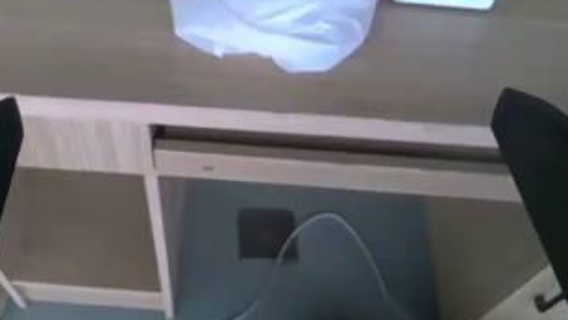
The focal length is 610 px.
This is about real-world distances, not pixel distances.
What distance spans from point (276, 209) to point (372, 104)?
72.5cm

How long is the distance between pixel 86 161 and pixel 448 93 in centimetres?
34.3

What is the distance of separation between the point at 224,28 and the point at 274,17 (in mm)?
41

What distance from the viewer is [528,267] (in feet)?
2.85

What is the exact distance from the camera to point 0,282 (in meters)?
0.95

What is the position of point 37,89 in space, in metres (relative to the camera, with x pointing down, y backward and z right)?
(-0.058, -0.491, -0.206)

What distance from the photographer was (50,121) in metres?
0.53

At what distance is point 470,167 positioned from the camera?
0.62 metres

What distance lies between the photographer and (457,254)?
3.607 ft

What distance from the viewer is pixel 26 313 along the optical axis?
41.68 inches

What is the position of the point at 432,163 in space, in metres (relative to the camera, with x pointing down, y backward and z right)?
(0.004, -0.617, 0.135)

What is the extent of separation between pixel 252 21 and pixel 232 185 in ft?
2.56

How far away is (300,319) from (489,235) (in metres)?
0.35

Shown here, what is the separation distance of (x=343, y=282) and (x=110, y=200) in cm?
45.0

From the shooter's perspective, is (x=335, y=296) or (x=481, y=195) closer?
(x=481, y=195)

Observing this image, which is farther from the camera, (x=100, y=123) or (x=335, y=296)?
(x=335, y=296)

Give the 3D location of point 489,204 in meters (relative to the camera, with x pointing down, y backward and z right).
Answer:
(0.067, -1.006, 0.305)

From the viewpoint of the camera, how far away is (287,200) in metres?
1.25

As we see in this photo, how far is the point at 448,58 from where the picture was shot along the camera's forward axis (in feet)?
1.87

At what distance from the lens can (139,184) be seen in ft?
3.65

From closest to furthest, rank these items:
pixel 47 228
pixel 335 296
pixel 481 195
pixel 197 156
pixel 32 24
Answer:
pixel 32 24
pixel 197 156
pixel 481 195
pixel 47 228
pixel 335 296

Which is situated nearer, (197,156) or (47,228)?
(197,156)

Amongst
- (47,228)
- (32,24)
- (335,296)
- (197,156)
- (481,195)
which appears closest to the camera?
(32,24)
